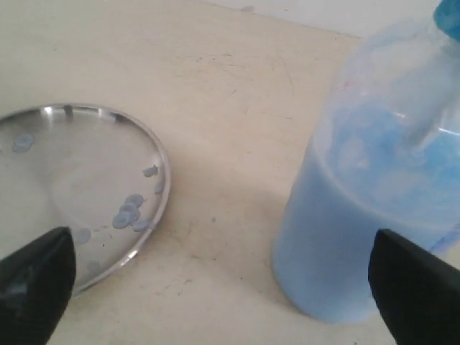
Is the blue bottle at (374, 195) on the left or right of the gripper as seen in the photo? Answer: Right.
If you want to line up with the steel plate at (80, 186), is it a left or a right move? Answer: Left.
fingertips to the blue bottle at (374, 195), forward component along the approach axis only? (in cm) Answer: About 2.6 cm.
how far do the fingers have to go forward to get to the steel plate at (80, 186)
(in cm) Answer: About 17.6 cm.
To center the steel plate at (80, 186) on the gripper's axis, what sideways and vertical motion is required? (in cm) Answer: Left by 12.4 cm, down by 5.5 cm.
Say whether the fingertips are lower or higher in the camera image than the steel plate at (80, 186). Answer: Lower.
